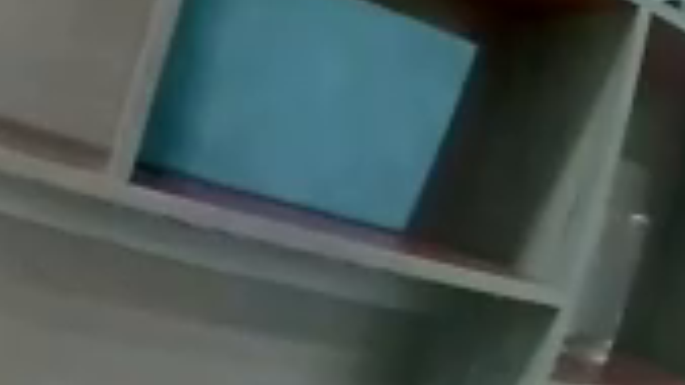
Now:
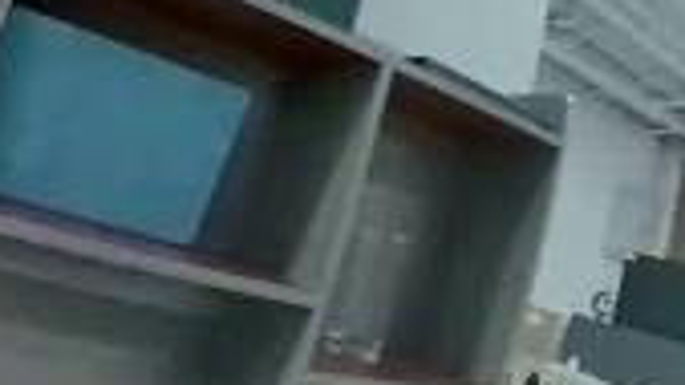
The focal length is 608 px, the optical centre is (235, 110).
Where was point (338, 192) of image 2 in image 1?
[586, 165]
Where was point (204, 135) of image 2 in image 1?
[423, 99]
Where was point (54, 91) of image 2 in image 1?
[251, 47]
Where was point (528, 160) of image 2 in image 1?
out of view
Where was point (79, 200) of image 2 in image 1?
[280, 179]
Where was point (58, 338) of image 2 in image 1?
[246, 336]
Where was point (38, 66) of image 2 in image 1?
[231, 17]
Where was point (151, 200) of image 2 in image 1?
[364, 179]
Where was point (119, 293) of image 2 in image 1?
[318, 285]
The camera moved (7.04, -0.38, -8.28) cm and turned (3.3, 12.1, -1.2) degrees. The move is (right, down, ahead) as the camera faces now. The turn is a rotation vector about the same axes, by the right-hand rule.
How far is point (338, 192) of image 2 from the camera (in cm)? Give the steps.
Same point in image 1: (586, 165)
Lens distortion: too large to triangulate
Depth ~ 50.8 cm
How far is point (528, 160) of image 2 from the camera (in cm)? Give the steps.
Same point in image 1: out of view, so can't triangulate
Depth ~ 63.3 cm
